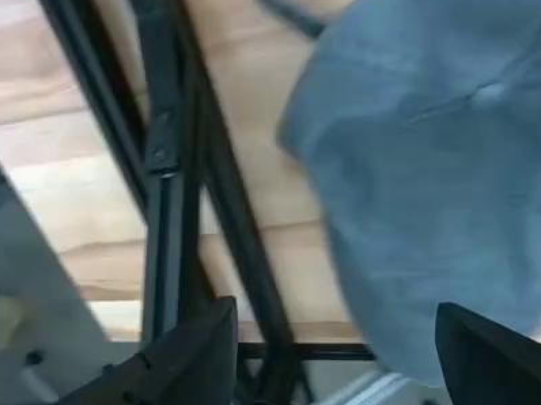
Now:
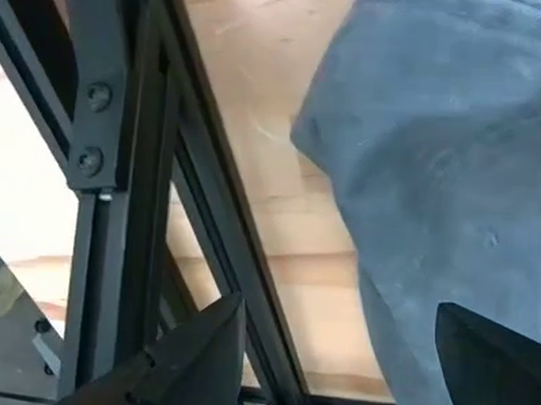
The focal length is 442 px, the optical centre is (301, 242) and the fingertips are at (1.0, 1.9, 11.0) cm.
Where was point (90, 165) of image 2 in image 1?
[160, 155]
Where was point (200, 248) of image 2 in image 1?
[217, 225]
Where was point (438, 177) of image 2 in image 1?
[365, 161]
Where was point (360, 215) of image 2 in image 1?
[327, 190]
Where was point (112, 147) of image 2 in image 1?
[173, 144]
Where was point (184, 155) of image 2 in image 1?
[209, 155]
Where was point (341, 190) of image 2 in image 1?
[313, 174]
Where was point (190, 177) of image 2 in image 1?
[213, 169]
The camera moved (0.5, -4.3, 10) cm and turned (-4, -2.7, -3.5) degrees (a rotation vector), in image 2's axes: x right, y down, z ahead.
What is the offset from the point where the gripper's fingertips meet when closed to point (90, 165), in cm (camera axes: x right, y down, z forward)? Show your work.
Match in image 1: (160, 155)
Lens distortion: small
Corrected for the turn = (160, 155) rotated by (4, 2.7, 3.5) degrees = (187, 116)
Shift in x = 187 − 90 = 97 px
Pixels from centre = 187 − 301 = -114 px
Depth = (focal length × move right − pixels from centre × move ahead) / shift = (442 × 0.5 − (-114) × 10) / 97 = (221 − (-1140)) / 97 = 1361 / 97 = 14.0 cm
Right of the camera = (x − centre x) × depth / focal length = (90 − 301) × 14.0 / 442 = -6.7 cm
Down from the camera = (y − centre y) × depth / focal length = (165 − 242) × 14.0 / 442 = -2.4 cm
Offset = (right, down, depth) − fingertips = (-6.7, -2.4, 14.0) − (1.0, 1.9, 11.0) = (-7.7, -4.3, 3.0) cm
If I closed now, would that point be between the fingertips? no
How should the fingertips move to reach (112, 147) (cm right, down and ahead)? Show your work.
Match in image 1: (173, 144)
Lens distortion: small
Corrected for the turn = (173, 144) rotated by (4, 2.7, 3.5) degrees = (200, 105)
Shift in x = 200 − 112 = 88 px
Pixels from centre = 200 − 301 = -101 px
Depth = (focal length × move right − pixels from centre × move ahead) / shift = (442 × 0.5 − (-101) × 10) / 88 = (221 − (-1010)) / 88 = 1231 / 88 = 14.0 cm
Right of the camera = (x − centre x) × depth / focal length = (112 − 301) × 14.0 / 442 = -6.0 cm
Down from the camera = (y − centre y) × depth / focal length = (147 − 242) × 14.0 / 442 = -3.0 cm
Offset = (right, down, depth) − fingertips = (-6.0, -3.0, 14.0) − (1.0, 1.9, 11.0) = (-7.0, -4.9, 3.0) cm
If I closed now, would that point be between the fingertips? no
